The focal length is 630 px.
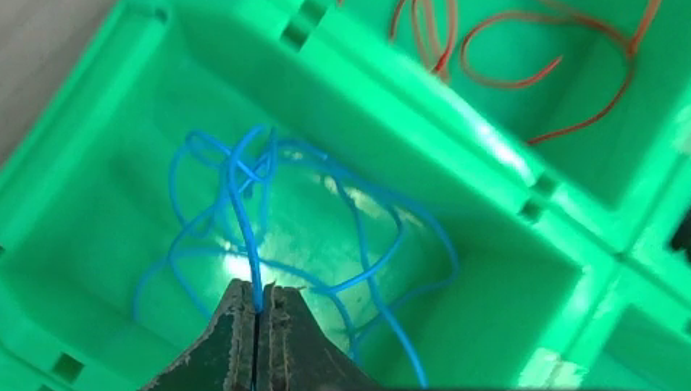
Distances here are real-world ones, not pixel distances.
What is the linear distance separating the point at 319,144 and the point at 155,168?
65 millimetres

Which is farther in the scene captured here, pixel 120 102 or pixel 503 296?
pixel 503 296

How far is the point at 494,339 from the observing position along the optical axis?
8.52 inches

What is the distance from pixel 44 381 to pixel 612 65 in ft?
0.77

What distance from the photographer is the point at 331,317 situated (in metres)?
0.26

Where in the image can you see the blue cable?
(244, 194)

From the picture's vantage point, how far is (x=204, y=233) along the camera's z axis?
0.803 feet

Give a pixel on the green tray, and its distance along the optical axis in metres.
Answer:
(393,80), 0.187 metres

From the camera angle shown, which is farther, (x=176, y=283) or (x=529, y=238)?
(x=176, y=283)

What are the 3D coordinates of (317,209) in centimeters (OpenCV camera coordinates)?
(-1.2, 0.6, 25.8)

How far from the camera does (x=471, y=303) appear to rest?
24.2 centimetres

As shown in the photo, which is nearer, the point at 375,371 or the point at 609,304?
the point at 609,304

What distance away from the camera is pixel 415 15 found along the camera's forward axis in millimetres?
269

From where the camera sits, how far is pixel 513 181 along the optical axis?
0.647ft

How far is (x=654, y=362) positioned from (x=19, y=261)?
9.59 inches

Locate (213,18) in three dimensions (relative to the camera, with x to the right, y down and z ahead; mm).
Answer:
(-40, -53, 187)

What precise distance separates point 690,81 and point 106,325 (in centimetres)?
20.9

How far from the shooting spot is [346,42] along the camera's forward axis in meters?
0.18

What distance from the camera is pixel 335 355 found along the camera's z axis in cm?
9.6
